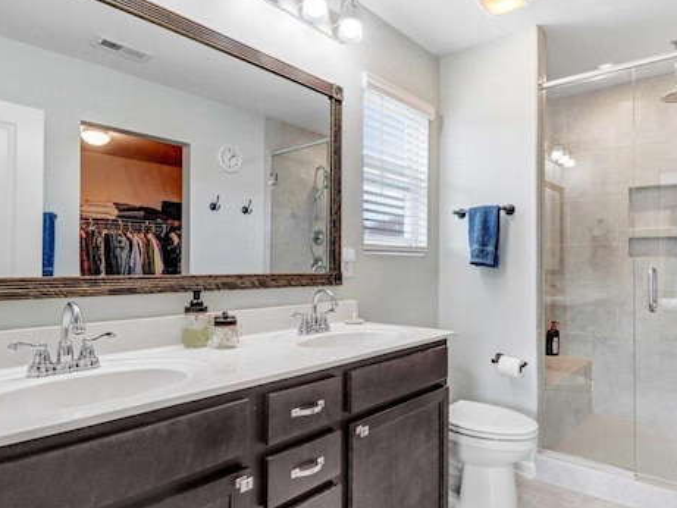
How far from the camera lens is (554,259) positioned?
2.64 m

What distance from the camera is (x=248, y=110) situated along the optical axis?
6.06 ft

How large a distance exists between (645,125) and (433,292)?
5.17 ft

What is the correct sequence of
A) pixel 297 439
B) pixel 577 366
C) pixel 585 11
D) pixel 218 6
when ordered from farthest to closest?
1. pixel 577 366
2. pixel 585 11
3. pixel 218 6
4. pixel 297 439

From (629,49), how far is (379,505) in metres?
2.91

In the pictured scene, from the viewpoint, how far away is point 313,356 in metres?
1.39

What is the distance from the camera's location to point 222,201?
68.8 inches

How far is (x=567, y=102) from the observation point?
2638mm

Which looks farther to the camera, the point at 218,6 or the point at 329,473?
the point at 218,6

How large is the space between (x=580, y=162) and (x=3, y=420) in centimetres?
297

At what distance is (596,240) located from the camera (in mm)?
2735

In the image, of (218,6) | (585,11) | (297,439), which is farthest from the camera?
(585,11)

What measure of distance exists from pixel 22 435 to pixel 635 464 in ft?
8.52

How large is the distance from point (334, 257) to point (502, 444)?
44.9 inches

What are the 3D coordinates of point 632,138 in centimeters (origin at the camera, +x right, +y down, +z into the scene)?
(177, -69, 257)

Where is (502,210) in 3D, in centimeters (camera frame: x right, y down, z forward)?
(94, -25, 250)

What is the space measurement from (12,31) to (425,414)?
1757mm

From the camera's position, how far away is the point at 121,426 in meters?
0.93

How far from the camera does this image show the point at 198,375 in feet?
3.90

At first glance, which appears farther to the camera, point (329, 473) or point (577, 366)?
point (577, 366)

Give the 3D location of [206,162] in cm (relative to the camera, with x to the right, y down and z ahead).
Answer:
(-47, -33, 170)

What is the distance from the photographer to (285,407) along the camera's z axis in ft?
3.98

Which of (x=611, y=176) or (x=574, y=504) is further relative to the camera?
(x=611, y=176)
